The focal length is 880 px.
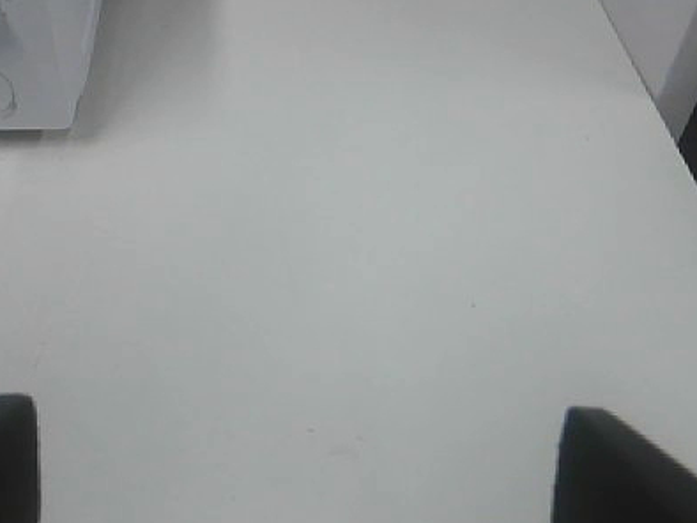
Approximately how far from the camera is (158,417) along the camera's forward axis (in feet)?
1.270

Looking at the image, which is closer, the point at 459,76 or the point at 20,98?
the point at 20,98

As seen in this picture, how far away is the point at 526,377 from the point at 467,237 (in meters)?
0.090

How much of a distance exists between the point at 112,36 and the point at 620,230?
1.124 feet

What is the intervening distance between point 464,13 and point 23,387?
393 mm

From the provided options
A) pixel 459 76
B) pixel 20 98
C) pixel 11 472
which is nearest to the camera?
pixel 11 472

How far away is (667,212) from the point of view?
0.496 m

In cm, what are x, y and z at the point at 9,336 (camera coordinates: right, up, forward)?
(-15.9, -3.5, 41.1)

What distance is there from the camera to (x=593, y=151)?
1.728 feet

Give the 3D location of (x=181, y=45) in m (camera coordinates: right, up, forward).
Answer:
(-0.110, 0.143, 0.575)

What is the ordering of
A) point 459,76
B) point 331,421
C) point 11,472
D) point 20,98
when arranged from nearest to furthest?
point 11,472
point 331,421
point 20,98
point 459,76

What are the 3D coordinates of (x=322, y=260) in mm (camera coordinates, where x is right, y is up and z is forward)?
(-13, 0, 455)

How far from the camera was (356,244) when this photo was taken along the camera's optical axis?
18.28 inches

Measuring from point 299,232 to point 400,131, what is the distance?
10.4 centimetres

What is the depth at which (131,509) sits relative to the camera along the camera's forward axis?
35.8cm

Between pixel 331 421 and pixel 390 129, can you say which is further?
pixel 390 129

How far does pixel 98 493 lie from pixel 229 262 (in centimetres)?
13.6

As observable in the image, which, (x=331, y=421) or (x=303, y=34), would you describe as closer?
(x=331, y=421)

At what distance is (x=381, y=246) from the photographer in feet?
1.524

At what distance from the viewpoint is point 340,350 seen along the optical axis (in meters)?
0.417

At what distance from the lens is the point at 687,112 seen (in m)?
0.590

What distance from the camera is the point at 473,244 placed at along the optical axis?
1.541 feet

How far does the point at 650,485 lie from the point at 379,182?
40.3cm
